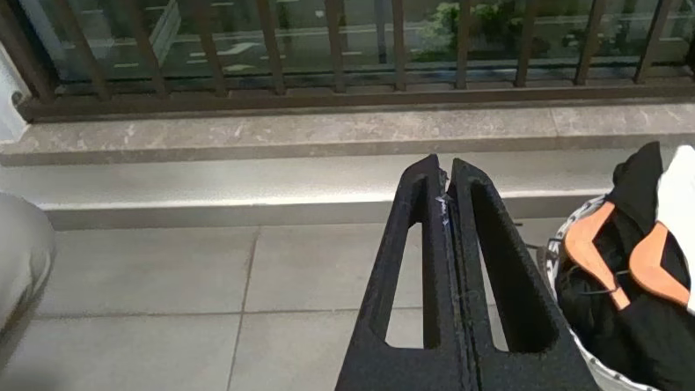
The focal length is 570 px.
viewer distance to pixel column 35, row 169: 1.33 meters.
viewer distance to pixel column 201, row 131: 1.25 meters.
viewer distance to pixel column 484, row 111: 1.20 meters.
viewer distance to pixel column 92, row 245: 1.43 meters.
